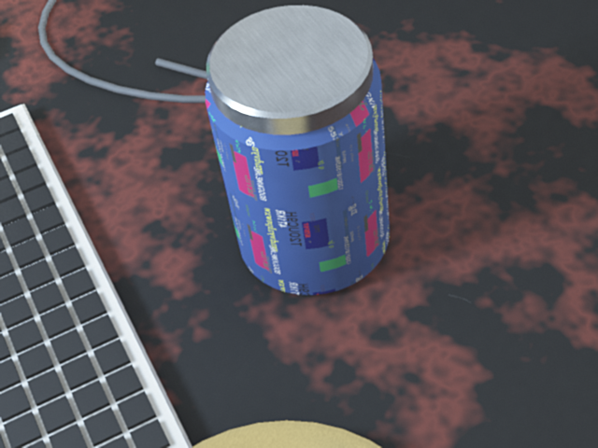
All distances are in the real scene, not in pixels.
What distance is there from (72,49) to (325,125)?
0.328m

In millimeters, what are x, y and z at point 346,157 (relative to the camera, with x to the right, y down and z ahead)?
(23, -33, 512)

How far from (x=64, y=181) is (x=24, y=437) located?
19.5 centimetres

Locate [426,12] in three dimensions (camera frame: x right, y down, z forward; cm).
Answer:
(9.1, -15.2, 74.4)

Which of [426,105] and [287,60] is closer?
[287,60]

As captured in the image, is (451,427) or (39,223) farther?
(39,223)

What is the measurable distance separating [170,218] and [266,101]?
0.174 m

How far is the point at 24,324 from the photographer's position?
58.2 centimetres

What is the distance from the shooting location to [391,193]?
0.638m

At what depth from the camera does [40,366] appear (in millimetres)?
563

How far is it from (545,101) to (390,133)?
0.104 metres

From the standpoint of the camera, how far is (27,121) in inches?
27.26

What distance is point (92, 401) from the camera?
1.788 ft

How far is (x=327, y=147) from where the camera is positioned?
1.641 ft

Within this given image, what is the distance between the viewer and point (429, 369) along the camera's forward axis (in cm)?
55.6

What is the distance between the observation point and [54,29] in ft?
2.541

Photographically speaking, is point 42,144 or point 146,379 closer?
point 146,379
